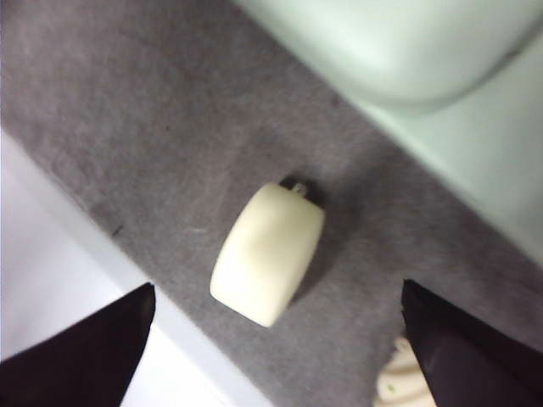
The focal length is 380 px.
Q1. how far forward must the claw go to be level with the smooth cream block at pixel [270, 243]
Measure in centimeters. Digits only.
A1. 3.8

